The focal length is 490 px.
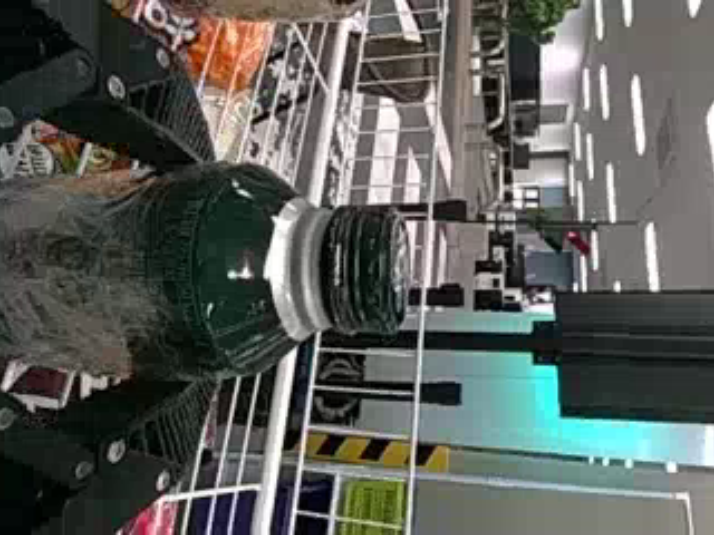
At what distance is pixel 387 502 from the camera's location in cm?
154.6

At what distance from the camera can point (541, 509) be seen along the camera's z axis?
165.6cm

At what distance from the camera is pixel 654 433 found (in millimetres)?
1686

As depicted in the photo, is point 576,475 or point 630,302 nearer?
point 630,302

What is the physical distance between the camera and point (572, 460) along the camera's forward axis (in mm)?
1743

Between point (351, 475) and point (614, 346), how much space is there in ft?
3.03

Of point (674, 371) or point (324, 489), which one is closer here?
point (674, 371)

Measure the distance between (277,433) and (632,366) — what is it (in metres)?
1.10

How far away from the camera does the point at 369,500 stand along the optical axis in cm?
156.8

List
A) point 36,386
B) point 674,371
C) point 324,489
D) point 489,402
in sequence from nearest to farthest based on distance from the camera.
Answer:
1. point 36,386
2. point 674,371
3. point 324,489
4. point 489,402

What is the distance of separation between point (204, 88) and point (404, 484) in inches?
56.50

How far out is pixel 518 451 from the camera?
1.80 metres

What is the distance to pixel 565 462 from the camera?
5.546 ft

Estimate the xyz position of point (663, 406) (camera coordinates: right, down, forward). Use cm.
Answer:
(76.5, 34.8, 114.3)

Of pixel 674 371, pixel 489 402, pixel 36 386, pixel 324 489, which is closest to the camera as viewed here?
pixel 36 386

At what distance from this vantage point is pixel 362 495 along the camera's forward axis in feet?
5.20

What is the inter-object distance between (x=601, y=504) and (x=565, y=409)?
648mm

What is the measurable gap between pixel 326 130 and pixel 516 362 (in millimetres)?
1709

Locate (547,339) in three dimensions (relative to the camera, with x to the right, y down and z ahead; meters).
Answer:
(0.469, 0.178, 1.153)

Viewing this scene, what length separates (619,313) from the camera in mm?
1205

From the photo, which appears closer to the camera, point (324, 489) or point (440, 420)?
point (324, 489)

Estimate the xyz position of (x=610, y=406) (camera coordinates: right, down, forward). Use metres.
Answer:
(0.641, 0.353, 1.173)

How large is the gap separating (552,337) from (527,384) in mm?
789
